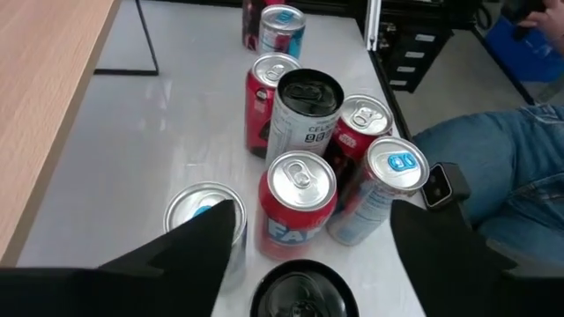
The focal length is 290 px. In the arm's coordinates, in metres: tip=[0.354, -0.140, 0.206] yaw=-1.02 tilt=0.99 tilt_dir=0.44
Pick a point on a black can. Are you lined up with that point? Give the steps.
Black can: at (302, 290)
Spot straight below the gripper: (287, 256)
Gap right in the image: about 0.008 m
Gap up in the image: about -0.017 m
Image right, in the arm's axes = (cos(yaw), sin(yaw)) = (cos(-1.02), sin(-1.02)) = (0.523, -0.852)
Image up, in the arm's axes = (-sin(yaw), cos(yaw)) = (0.852, 0.523)
Move = gap right * image right + gap up * image up = 0.008 * (0.523, -0.852) + (-0.017) * (0.852, 0.523) = (-0.010, -0.016) m
Goal = tip + move = (0.354, -0.140) + (-0.010, -0.016) = (0.344, -0.156) m
Distance to move = sqrt((-0.010)^2 + (-0.016)^2) = 0.019 m
Lined up (within 0.02 m)? 0.019 < 0.02, so yes
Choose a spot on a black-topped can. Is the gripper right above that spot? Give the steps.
Black-topped can: at (308, 95)
Spot straight below the gripper: (287, 256)
Gap right in the image: about 0.018 m
Gap up in the image: about 0.129 m
Image right, in the arm's axes = (cos(yaw), sin(yaw)) = (cos(-1.02), sin(-1.02)) = (0.523, -0.852)
Image up, in the arm's axes = (-sin(yaw), cos(yaw)) = (0.852, 0.523)
Move = gap right * image right + gap up * image up = 0.018 * (0.523, -0.852) + 0.129 * (0.852, 0.523) = (0.119, 0.052) m
Goal = tip + move = (0.354, -0.140) + (0.119, 0.052) = (0.473, -0.088) m
Distance to move = sqrt(0.119^2 + 0.052^2) = 0.130 m
Lined up (within 0.02 m)? 0.130 >= 0.02, so no
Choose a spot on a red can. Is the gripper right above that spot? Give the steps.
Red can: at (296, 185)
Spot straight below the gripper: (287, 256)
Gap right in the image: about 0.013 m
Gap up in the image: about 0.065 m
Image right, in the arm's axes = (cos(yaw), sin(yaw)) = (cos(-1.02), sin(-1.02)) = (0.523, -0.852)
Image up, in the arm's axes = (-sin(yaw), cos(yaw)) = (0.852, 0.523)
Move = gap right * image right + gap up * image up = 0.013 * (0.523, -0.852) + 0.065 * (0.852, 0.523) = (0.062, 0.023) m
Goal = tip + move = (0.354, -0.140) + (0.062, 0.023) = (0.416, -0.117) m
Distance to move = sqrt(0.062^2 + 0.023^2) = 0.066 m
Lined up (within 0.02 m)? 0.066 >= 0.02, so no
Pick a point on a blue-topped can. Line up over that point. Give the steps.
Blue-topped can: at (283, 18)
Spot straight below the gripper: (287, 256)
Gap right in the image: about 0.000 m
Gap up in the image: about 0.277 m
Image right, in the arm's axes = (cos(yaw), sin(yaw)) = (cos(-1.02), sin(-1.02)) = (0.523, -0.852)
Image up, in the arm's axes = (-sin(yaw), cos(yaw)) = (0.852, 0.523)
Move = gap right * image right + gap up * image up = 0.000 * (0.523, -0.852) + 0.277 * (0.852, 0.523) = (0.236, 0.145) m
Goal = tip + move = (0.354, -0.140) + (0.236, 0.145) = (0.590, 0.005) m
Distance to move = sqrt(0.236^2 + 0.145^2) = 0.277 m
Lined up before the move (within 0.02 m)? 0.277 >= 0.02, so no
